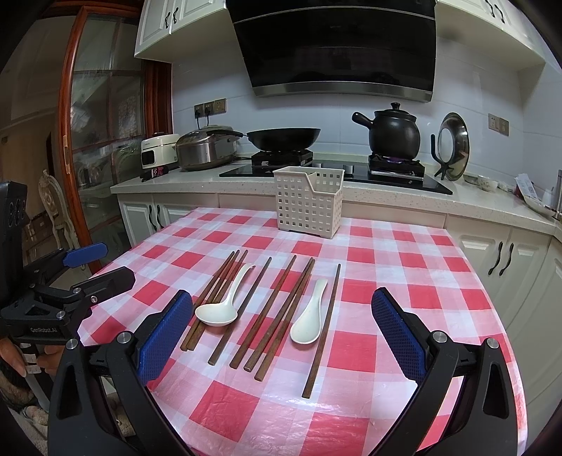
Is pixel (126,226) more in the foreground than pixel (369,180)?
No.
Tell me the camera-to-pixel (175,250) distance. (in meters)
Roughly 0.457 metres.
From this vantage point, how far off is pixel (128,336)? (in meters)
The camera is 0.064 metres from pixel (128,336).
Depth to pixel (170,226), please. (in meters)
That's 0.595 metres.
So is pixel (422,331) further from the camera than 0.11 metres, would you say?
No.
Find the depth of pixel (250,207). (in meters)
It's about 0.687 metres away.
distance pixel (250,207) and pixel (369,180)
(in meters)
That's roughly 0.382 metres.
